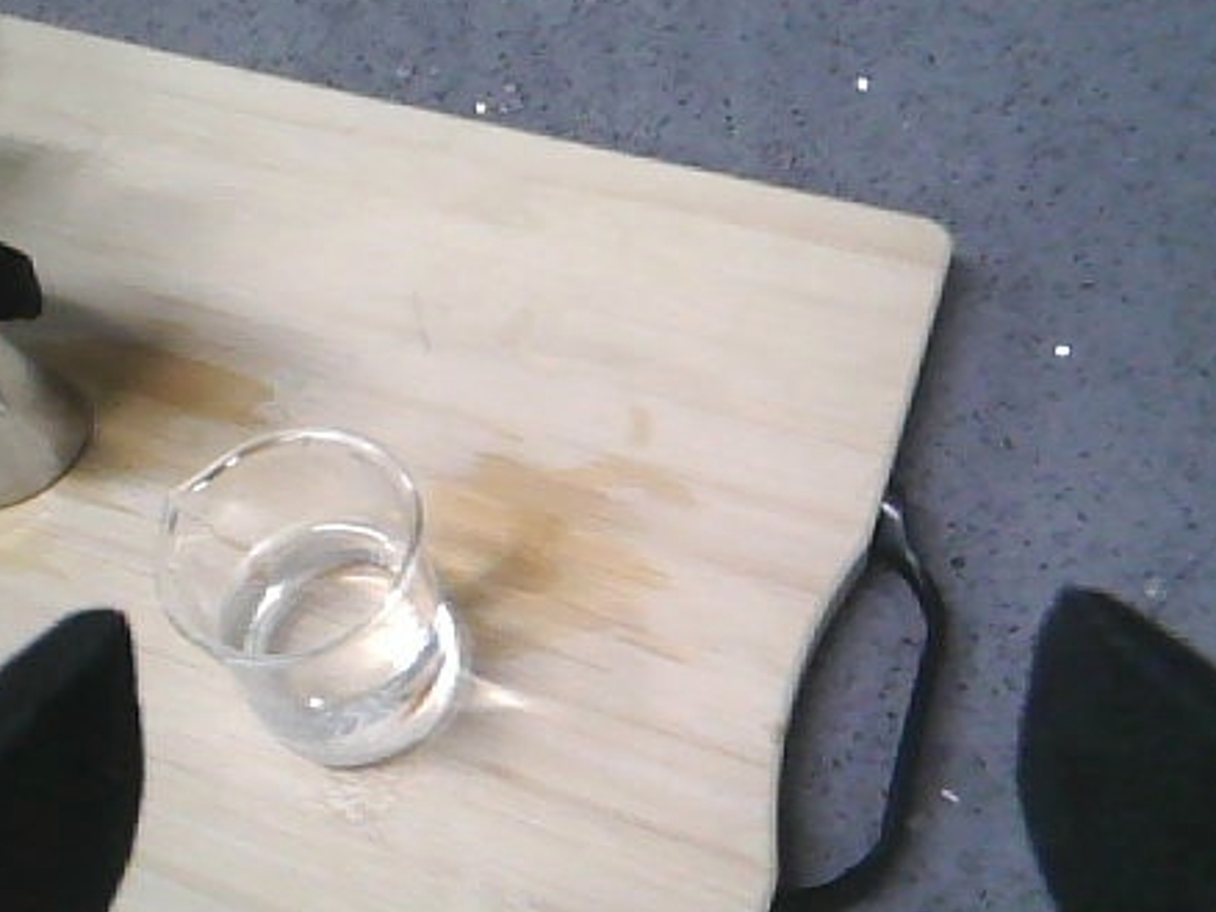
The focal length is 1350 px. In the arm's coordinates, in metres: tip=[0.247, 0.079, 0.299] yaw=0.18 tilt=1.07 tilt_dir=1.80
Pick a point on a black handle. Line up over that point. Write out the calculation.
Black handle: pixel (801, 910)
Where the gripper would land: below the picture
Gap right in the picture ~ 0.021 m
Gap up in the picture ~ 0.033 m
Picture right, in the arm's axes = (cos(yaw), sin(yaw)) = (cos(0.18), sin(0.18)) = (0.984, 0.179)
Picture up, in the arm's axes = (-sin(yaw), cos(yaw)) = (-0.179, 0.984)
Move = gap right * picture right + gap up * picture up = 0.021 * (0.984, 0.179) + 0.033 * (-0.179, 0.984) = (0.015, 0.036) m
New position = tip + move = (0.247, 0.079) + (0.015, 0.036) = (0.262, 0.115) m
Distance to move = sqrt(0.015**2 + 0.036**2) = 0.039 m
Already lined up (within 0.02 m)? 0.039 >= 0.02, so no
